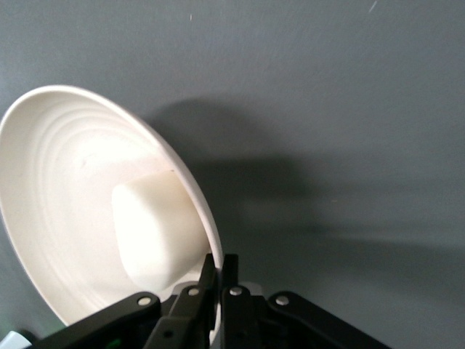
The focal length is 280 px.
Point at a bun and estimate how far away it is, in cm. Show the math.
Position in the image: (155, 233)
Edges: (139, 178), (175, 280)
Size in the image = sqrt((175 - 139)^2 + (280 - 178)^2) = 108 px
Physical size: about 6.3 cm
Depth = focal length * physical size / size in the image = 280 * 6.3 / 108 = 16.3 cm
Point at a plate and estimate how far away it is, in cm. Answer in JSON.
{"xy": [58, 174], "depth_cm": 20.5}
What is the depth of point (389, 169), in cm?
16.0
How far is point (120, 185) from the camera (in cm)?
15.9
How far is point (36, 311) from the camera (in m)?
0.488
